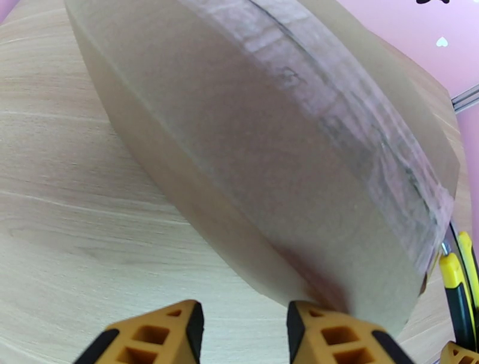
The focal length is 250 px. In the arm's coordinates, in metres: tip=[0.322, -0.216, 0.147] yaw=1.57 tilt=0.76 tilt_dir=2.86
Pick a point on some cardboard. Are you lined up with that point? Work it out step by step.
Cardboard: at (213, 91)
Where the gripper would land if lowered straight down: (205, 274)
Gap right in the picture ≈ -0.021 m, ignoring height (the point only appears right of the landing spot because of the viewpoint)
Gap up in the picture ≈ 0.066 m
Picture right, in the arm's axes = (cos(yaw), sin(yaw)) = (cos(1.57), sin(1.57)) = (0.001, 1.000)
Picture up, in the arm's axes = (-sin(yaw), cos(yaw)) = (-1.000, 0.001)
Move = gap right × picture right + gap up × picture up = -0.021 × (0.001, 1.000) + 0.066 × (-1.000, 0.001) = (-0.066, -0.021) m
Target = tip + move = (0.322, -0.216) + (-0.066, -0.021) = (0.256, -0.237) m
Length of the move = √((-0.066)² + (-0.021)²) = 0.069 m
Lined up (within 0.02 m)? 0.069 ≥ 0.02, so no
